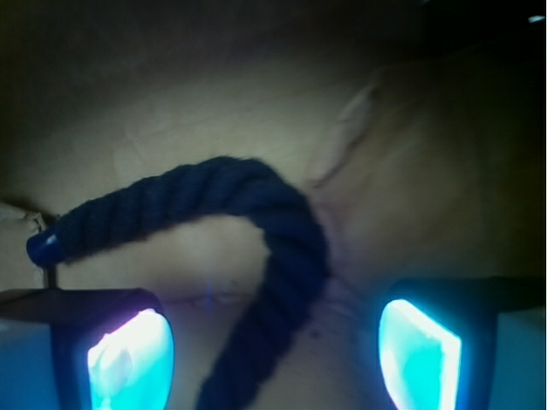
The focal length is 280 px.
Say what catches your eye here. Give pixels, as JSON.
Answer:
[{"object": "blue rope", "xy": [273, 248]}]

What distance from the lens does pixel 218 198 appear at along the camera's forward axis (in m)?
0.09

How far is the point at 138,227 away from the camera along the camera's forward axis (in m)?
0.09

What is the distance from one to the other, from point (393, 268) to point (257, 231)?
4.5cm

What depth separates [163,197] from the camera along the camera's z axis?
8.9 cm

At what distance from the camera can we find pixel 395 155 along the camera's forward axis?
0.09 meters

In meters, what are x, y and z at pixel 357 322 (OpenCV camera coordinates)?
(0.032, 0.037, 0.090)

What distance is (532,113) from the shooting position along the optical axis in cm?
7.5

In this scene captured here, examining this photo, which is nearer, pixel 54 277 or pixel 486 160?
pixel 486 160

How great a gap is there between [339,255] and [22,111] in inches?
4.83

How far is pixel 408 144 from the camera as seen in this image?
0.285 ft

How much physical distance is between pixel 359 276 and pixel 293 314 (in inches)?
0.96

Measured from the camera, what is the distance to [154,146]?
9.7 centimetres

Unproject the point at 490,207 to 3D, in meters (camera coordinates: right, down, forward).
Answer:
(0.073, 0.000, 0.084)

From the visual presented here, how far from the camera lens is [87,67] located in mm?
88
